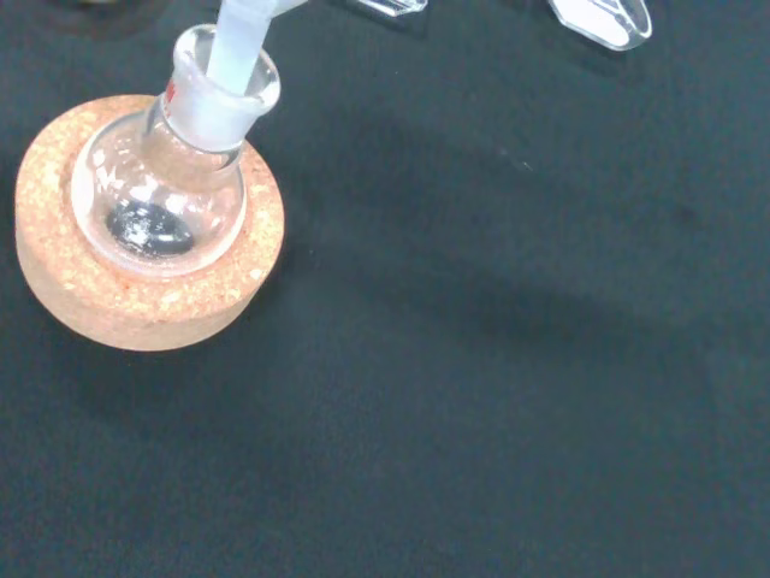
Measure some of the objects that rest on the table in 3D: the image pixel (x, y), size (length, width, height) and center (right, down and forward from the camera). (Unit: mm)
1. clear glass object: [158, 192]; [47, 37, 90]; [-63, -27, 210] mm

